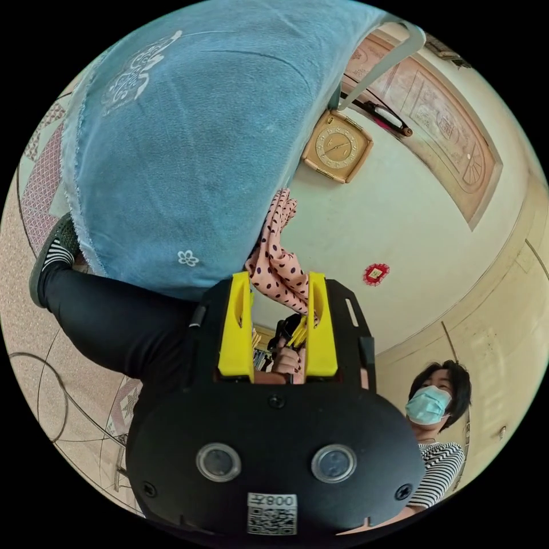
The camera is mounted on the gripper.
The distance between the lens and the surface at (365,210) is 82.1 cm.
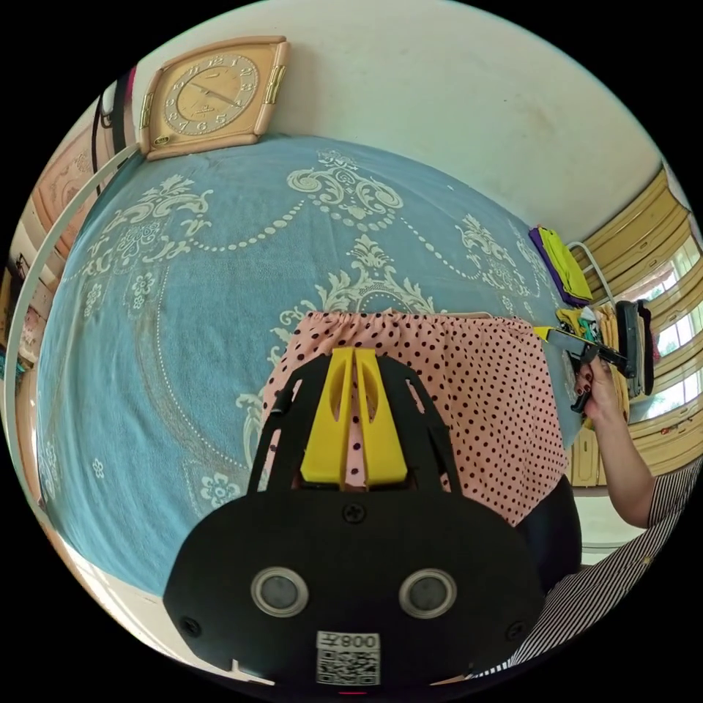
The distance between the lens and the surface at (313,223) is 22.6 cm.
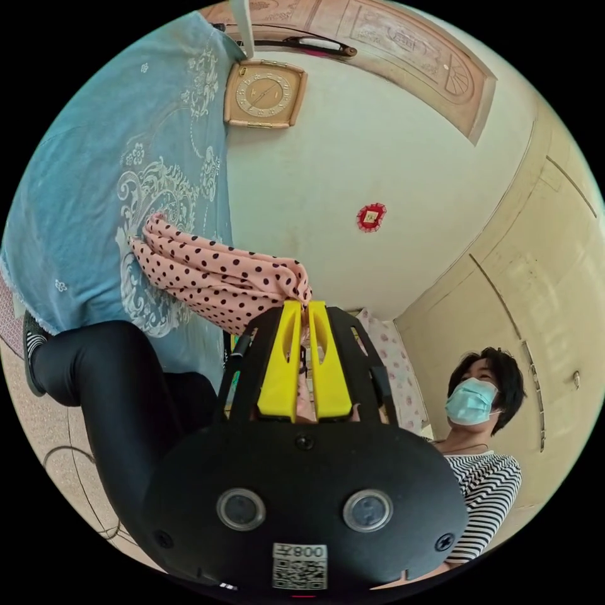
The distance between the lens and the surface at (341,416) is 6.1 cm.
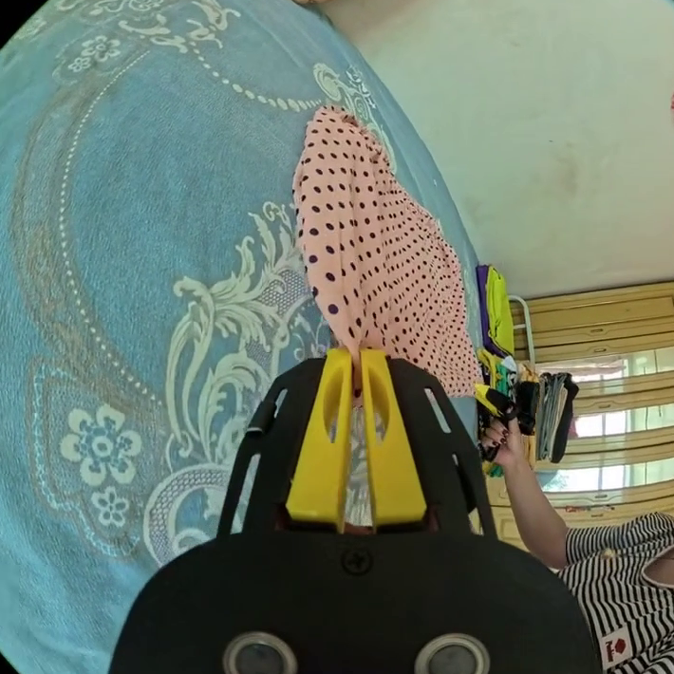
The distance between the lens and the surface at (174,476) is 9.3 cm.
